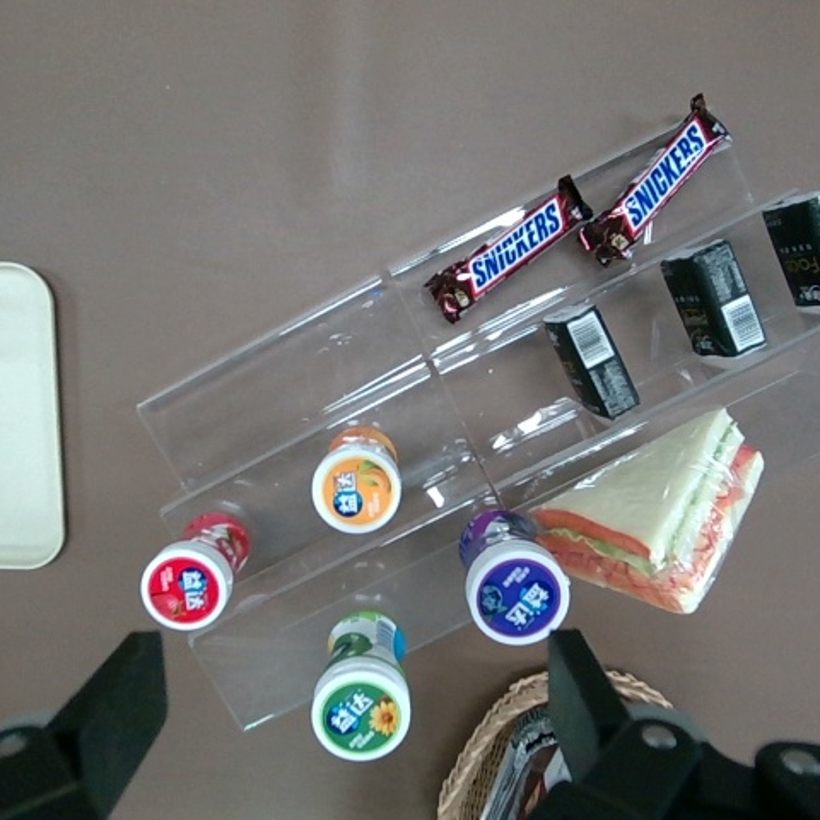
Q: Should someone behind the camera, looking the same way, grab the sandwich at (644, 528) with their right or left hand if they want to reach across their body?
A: left
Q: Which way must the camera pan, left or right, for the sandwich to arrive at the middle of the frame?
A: right
